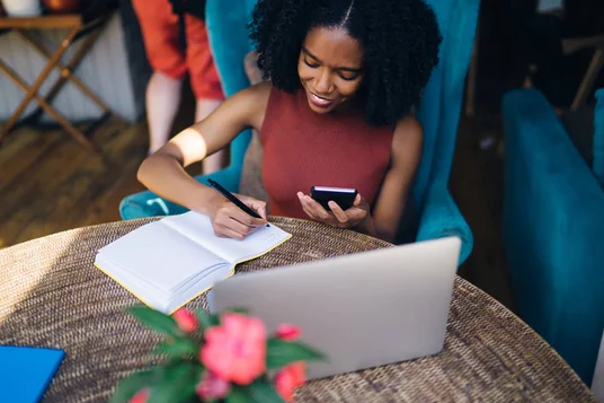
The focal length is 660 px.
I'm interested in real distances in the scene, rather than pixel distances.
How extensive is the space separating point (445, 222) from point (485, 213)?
1411 millimetres

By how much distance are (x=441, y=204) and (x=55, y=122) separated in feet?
8.93

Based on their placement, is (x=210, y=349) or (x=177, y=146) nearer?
(x=210, y=349)

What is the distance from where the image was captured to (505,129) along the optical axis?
236 cm

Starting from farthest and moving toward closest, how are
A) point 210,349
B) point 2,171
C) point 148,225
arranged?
point 2,171, point 148,225, point 210,349

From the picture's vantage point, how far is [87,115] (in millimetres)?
3679

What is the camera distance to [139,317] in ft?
2.27

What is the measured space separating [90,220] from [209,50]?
859 millimetres

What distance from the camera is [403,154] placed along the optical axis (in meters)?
1.57

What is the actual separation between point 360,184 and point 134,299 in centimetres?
64

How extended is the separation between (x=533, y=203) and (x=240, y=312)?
4.41ft

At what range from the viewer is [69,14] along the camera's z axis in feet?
10.00

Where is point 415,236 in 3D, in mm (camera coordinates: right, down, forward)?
(303, 93, 1748)

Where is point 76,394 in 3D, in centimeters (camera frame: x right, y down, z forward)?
(-33, 28, 95)

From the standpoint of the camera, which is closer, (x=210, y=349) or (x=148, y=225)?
(x=210, y=349)

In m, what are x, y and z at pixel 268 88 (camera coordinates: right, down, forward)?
(-0.08, -0.28, 1.63)

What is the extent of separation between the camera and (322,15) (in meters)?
1.39

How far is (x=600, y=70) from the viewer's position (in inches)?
116

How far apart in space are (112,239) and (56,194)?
70.5 inches

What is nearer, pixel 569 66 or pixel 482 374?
pixel 482 374

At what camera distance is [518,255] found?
2097mm

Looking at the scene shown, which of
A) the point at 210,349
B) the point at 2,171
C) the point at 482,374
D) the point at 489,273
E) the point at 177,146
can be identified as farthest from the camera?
the point at 2,171

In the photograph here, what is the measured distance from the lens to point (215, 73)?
2720 millimetres
